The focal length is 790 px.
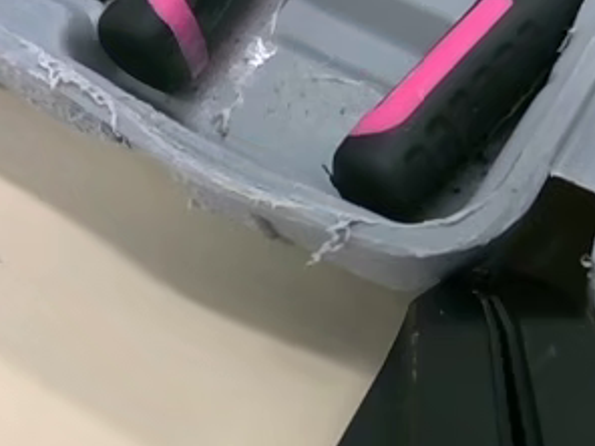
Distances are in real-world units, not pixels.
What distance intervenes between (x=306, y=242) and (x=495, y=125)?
2.6 cm

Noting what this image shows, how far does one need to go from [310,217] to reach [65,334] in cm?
3.9

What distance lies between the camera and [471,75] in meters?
0.09

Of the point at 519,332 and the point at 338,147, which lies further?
the point at 338,147

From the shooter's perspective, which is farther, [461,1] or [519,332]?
[461,1]

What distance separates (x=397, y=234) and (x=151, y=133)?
0.03 m

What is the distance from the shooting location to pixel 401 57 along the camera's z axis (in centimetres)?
10.4

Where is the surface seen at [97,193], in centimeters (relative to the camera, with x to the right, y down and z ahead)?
(-2.6, -0.4, 11.0)

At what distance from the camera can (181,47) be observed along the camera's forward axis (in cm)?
9.7

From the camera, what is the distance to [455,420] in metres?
0.06

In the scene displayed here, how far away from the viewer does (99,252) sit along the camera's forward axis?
107mm

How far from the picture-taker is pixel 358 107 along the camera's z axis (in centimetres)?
10.0

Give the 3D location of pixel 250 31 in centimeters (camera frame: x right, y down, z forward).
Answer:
(-0.6, -2.5, 10.6)

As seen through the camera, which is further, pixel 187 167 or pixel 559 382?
pixel 187 167

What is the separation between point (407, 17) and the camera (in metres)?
0.10

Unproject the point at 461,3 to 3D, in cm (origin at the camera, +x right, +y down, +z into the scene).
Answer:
(2.2, -2.9, 10.4)

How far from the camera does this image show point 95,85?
0.09 meters

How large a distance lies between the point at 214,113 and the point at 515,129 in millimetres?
39

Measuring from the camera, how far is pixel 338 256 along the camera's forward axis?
0.08 meters
